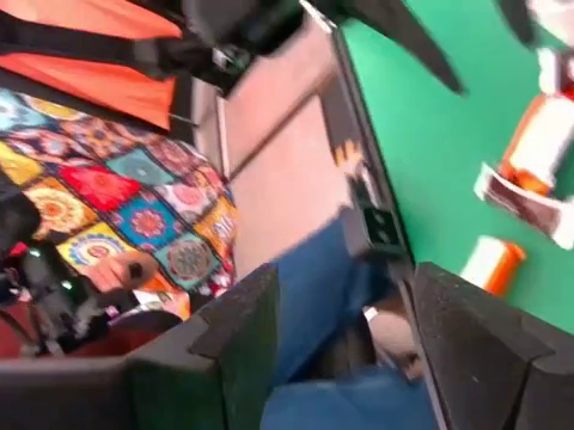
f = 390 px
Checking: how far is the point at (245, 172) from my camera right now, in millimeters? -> 2309 mm
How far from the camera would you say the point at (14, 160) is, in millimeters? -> 2052 mm
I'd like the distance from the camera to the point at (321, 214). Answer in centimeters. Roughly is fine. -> 166 cm
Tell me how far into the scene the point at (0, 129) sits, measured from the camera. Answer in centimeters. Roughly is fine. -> 214 cm
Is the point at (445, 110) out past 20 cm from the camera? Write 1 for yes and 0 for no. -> 1
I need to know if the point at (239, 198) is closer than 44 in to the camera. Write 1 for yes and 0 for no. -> 0
